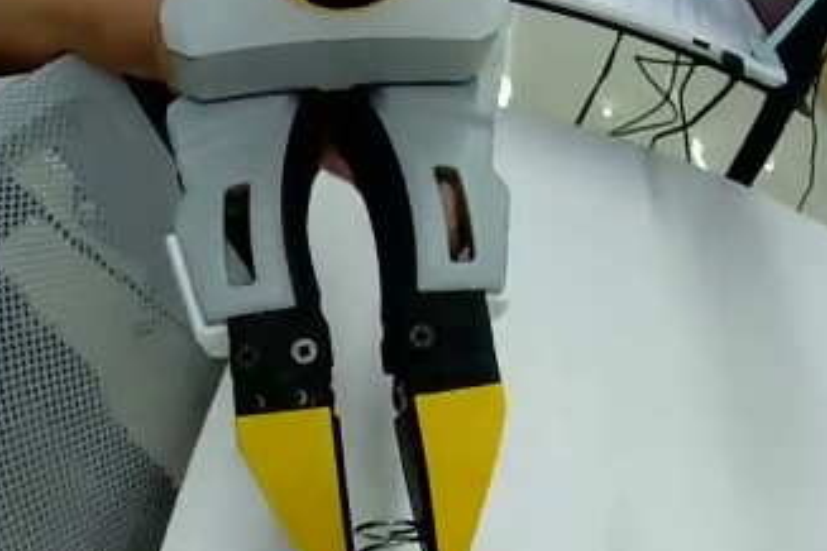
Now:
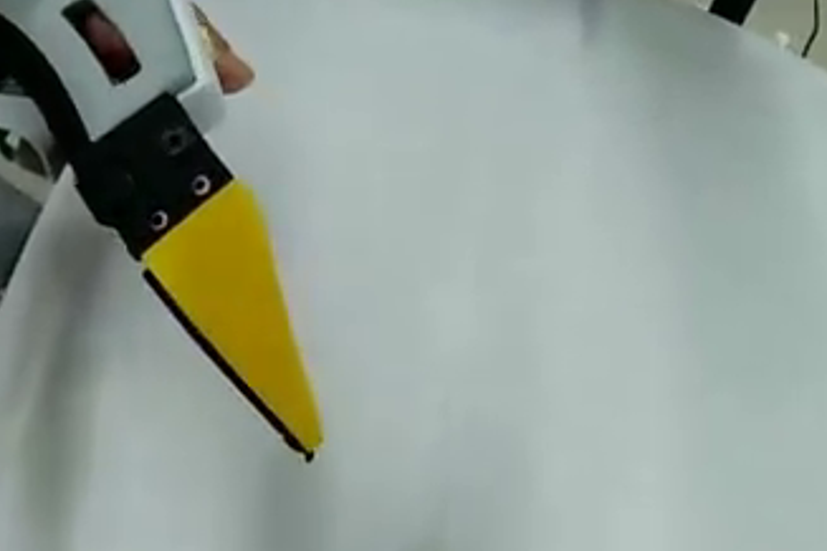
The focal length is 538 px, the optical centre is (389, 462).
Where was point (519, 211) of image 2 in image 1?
[632, 349]
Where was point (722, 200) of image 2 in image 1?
[748, 342]
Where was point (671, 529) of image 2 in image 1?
[732, 548]
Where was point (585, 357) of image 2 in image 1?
[677, 444]
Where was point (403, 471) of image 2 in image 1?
[584, 507]
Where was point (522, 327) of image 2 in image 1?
[641, 424]
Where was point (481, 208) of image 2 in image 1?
[610, 346]
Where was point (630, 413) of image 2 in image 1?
[705, 478]
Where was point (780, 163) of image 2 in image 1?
[785, 310]
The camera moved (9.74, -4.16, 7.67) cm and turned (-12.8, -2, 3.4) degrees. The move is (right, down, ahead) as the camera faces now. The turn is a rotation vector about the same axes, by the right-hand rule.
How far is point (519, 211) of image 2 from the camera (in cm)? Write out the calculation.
Match in image 1: (632, 349)
Lens distortion: too large to triangulate
Estimated depth ≈ 18.5 cm
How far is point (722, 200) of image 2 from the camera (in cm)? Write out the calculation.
Match in image 1: (748, 342)
Lens distortion: too large to triangulate
Estimated depth ≈ 19.1 cm
